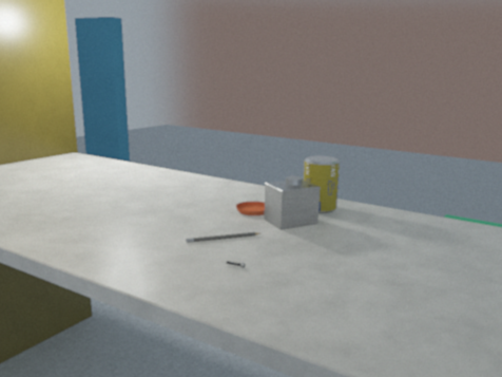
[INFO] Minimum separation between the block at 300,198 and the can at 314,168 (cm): 3
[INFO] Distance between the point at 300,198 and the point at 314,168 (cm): 11
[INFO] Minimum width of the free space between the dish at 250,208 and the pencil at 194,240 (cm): 11
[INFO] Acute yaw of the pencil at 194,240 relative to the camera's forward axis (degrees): 72
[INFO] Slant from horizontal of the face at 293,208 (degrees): 90
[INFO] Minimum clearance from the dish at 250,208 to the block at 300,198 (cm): 2
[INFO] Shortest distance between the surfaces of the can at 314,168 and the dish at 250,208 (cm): 7
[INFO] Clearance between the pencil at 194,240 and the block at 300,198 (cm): 5
